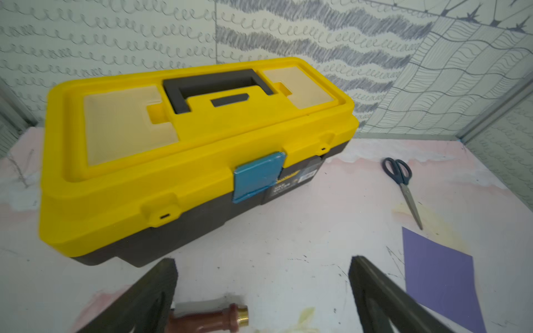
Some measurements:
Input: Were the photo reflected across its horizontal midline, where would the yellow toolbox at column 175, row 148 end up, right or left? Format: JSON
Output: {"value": "left"}
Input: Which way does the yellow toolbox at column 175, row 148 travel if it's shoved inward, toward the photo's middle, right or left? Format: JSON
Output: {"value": "right"}
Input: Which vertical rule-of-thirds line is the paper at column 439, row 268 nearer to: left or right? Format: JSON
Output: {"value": "right"}
